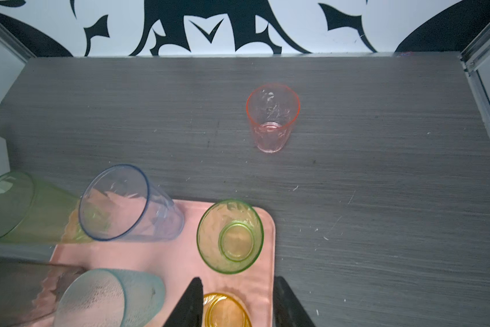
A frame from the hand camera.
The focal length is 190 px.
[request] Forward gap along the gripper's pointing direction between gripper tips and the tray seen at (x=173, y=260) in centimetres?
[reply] 16.7 centimeters more.
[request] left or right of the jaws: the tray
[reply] I'm going with left.
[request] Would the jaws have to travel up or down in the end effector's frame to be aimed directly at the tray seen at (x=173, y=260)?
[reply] Shift down.
